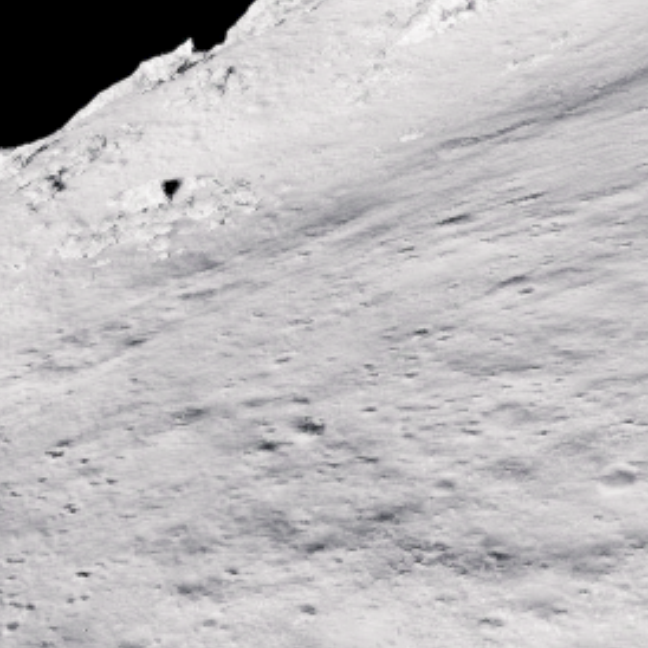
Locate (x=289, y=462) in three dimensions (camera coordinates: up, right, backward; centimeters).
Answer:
(-287, -76, -1528)

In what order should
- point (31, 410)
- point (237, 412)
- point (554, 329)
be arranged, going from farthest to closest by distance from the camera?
point (31, 410) → point (237, 412) → point (554, 329)

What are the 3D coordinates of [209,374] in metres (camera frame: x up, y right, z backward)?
(-1.47, -3.25, -20.66)

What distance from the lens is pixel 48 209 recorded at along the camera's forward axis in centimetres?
4274

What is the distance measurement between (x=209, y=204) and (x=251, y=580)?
26.8 meters

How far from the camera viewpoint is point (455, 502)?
496 inches

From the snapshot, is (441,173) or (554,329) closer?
(554,329)

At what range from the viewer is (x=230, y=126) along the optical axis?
148 feet

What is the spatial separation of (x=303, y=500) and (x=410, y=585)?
3.29 m

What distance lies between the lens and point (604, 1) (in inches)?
1615

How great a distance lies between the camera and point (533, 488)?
12251mm

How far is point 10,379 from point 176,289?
7383mm

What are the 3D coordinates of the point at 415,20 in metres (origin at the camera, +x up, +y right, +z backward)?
(17.40, 4.96, -46.73)

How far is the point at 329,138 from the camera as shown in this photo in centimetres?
4001

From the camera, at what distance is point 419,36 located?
4594cm

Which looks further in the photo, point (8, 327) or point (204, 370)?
point (8, 327)

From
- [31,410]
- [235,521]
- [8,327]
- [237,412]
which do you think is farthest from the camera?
[8,327]

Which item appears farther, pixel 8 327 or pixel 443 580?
pixel 8 327

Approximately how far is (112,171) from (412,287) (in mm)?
29389

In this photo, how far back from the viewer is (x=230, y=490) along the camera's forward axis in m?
15.1

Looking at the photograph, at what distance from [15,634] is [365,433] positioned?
7792 millimetres

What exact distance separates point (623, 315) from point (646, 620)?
7.27m

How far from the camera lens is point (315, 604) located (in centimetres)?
1156
